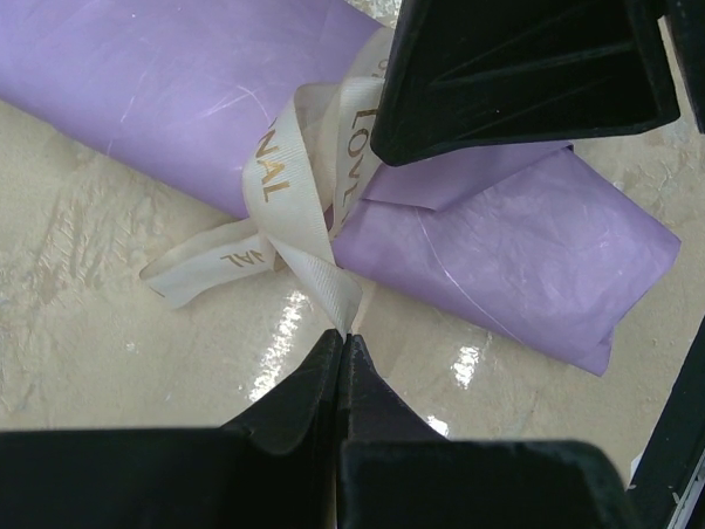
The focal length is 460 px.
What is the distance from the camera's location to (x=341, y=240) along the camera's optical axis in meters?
0.193

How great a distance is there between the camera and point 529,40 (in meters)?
0.099

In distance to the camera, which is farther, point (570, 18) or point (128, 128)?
point (128, 128)

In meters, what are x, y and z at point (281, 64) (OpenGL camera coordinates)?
(-0.028, 0.079, -0.181)

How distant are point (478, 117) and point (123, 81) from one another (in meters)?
0.140

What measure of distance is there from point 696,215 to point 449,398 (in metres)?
0.159

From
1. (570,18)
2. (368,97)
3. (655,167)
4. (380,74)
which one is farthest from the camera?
(655,167)

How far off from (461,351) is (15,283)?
0.246 meters

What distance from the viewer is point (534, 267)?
0.625ft

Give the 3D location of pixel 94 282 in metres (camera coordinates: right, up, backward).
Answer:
(-0.140, -0.010, -0.252)

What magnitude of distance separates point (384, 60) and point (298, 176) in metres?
0.065

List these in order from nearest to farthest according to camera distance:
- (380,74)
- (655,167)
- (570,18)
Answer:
(570,18), (380,74), (655,167)

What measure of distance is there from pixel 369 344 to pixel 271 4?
6.44 inches

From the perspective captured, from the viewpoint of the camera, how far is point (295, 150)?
6.00 inches

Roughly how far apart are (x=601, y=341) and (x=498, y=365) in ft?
0.181

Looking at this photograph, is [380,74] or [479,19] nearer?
[479,19]

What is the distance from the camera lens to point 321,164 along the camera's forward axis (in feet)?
0.522

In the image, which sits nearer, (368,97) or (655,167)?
(368,97)

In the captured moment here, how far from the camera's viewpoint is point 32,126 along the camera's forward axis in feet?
0.819

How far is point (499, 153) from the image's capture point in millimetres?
180

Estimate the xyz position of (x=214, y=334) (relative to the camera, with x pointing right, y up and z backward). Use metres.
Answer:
(-0.074, -0.038, -0.248)

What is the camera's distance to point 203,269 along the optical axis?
0.703 ft

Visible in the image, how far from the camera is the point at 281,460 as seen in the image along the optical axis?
0.139 feet
